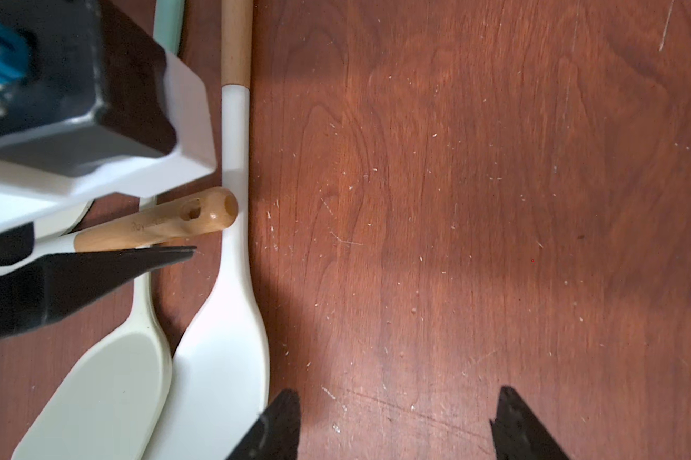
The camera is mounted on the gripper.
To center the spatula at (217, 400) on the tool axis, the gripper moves 10.1cm left and 8.8cm down.
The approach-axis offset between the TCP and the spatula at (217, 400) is 6.8cm.
